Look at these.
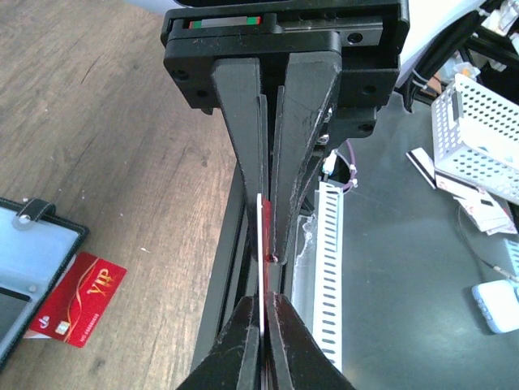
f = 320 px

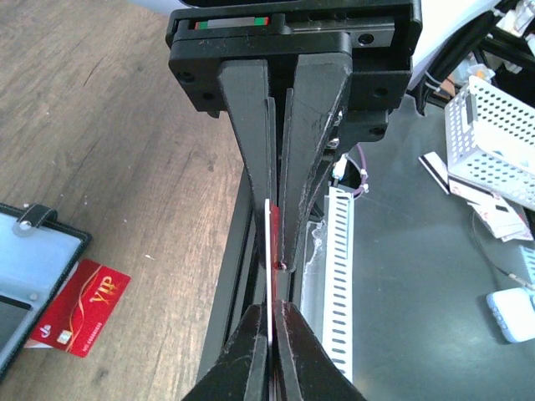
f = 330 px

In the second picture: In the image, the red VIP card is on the left.
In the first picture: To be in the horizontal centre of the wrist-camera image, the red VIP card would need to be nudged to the right.
